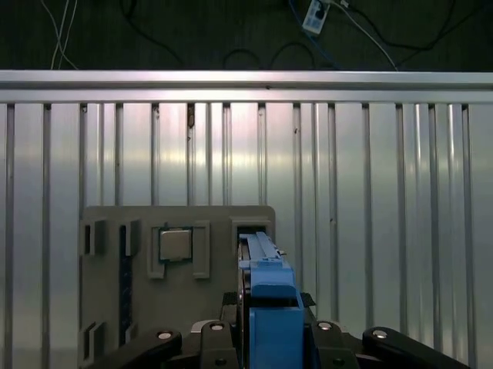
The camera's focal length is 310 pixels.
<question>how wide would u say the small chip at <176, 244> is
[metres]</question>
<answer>around 0.033 m</answer>
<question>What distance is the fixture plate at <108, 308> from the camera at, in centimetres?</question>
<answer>around 32.5 cm</answer>
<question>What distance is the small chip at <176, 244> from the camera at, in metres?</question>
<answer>around 0.321 m</answer>
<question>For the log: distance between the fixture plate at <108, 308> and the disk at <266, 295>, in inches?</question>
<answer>around 10.6 in</answer>
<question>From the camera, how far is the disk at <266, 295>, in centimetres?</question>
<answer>around 12.2 cm</answer>
